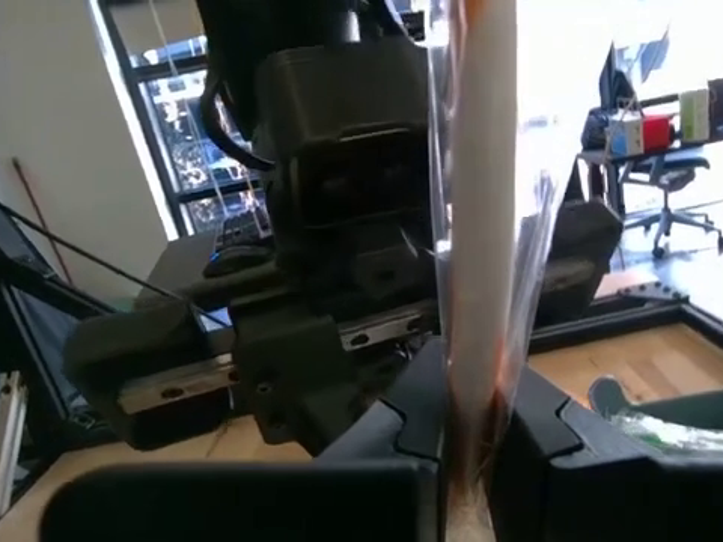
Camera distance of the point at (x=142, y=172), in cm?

337.0 cm

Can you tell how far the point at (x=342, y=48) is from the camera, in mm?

147 mm

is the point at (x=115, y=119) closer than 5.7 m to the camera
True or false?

true

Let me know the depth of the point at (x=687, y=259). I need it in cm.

272.8 cm

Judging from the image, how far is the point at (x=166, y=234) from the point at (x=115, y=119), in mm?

778 mm

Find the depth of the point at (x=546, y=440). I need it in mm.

59 mm

